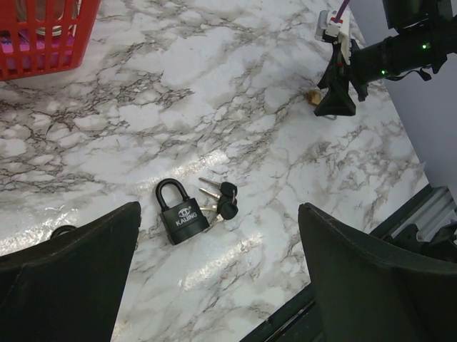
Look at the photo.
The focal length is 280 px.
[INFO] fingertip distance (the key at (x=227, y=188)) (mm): 288
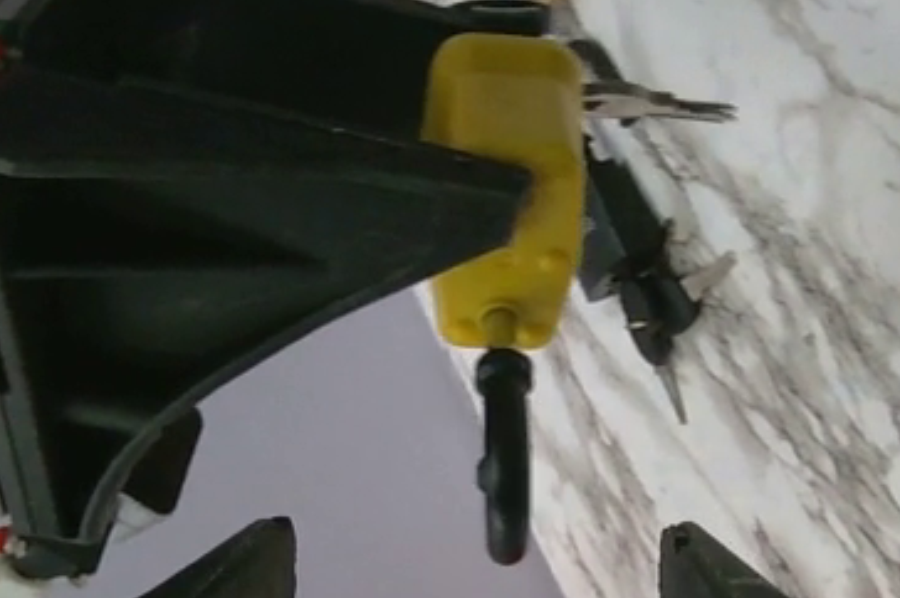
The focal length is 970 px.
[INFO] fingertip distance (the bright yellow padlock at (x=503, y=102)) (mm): 73
